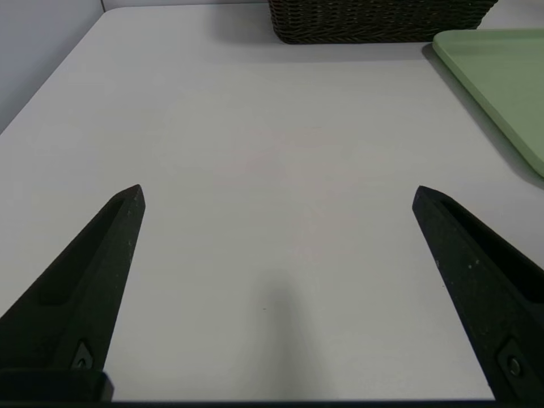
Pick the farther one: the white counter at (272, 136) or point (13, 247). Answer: The white counter at (272, 136) lies farther out.
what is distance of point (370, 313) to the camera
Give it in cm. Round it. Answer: 19 cm or so.
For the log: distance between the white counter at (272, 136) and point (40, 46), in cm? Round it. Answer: Looks like 30 cm.
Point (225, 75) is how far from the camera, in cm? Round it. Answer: Point (225, 75) sits about 38 cm away.
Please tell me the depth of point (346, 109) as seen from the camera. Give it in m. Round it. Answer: I'd estimate 0.33 m.
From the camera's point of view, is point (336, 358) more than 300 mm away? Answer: no
